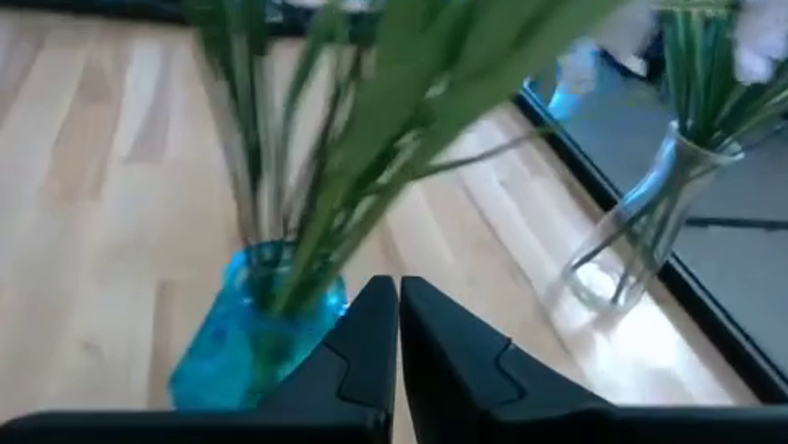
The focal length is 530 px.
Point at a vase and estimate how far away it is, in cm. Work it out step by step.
Position in the image: (623, 256)
Edges: (585, 304), (702, 148)
Apparent span = √((702 - 585)² + (304 - 148)²) = 195 px
Physical span ≈ 14.1 cm
Distance from the camera = focal length · physical span / apparent span = 530 · 14.1 / 195 = 38.3 cm
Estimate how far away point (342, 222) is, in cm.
17.4
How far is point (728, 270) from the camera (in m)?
1.93
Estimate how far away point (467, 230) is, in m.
0.45
